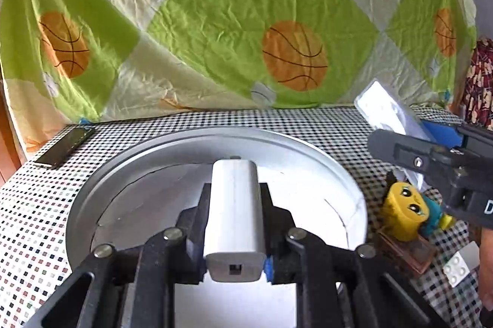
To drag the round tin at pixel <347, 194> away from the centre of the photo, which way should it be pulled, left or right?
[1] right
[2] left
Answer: 1
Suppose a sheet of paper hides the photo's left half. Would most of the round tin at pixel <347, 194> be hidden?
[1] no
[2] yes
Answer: 1
